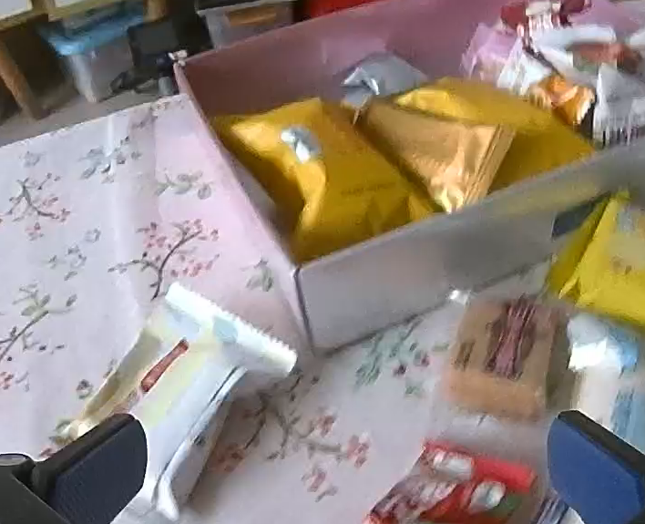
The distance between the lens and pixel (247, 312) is 28.7 centimeters.
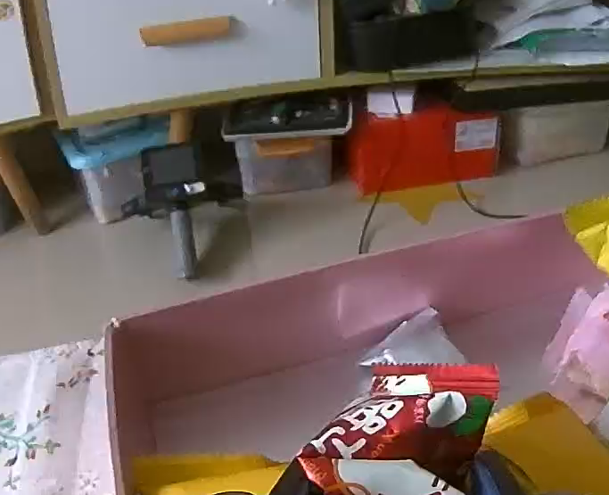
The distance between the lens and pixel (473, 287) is 27.5 centimeters.
